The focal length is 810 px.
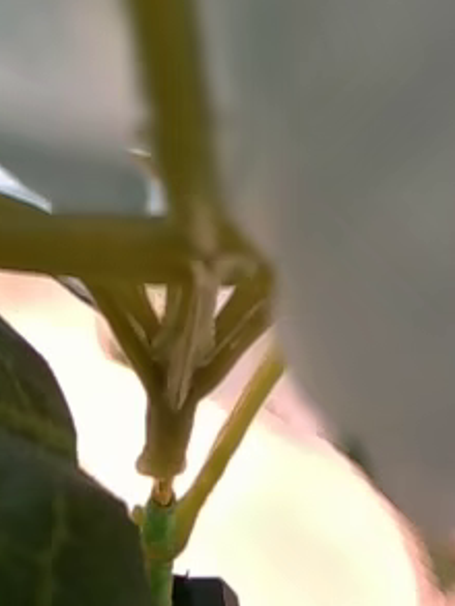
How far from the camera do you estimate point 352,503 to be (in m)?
0.285

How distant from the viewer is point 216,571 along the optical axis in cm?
30.1

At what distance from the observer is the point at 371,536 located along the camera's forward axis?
28.9 centimetres

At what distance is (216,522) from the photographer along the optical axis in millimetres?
294

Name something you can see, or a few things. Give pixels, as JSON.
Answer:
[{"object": "thin green stem", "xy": [141, 50]}]

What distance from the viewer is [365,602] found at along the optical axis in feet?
0.975

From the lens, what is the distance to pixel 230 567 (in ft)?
0.982

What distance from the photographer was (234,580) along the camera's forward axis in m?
0.301

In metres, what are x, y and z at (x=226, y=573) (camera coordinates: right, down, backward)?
(-0.001, 0.094, -0.300)

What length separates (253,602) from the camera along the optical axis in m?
0.303
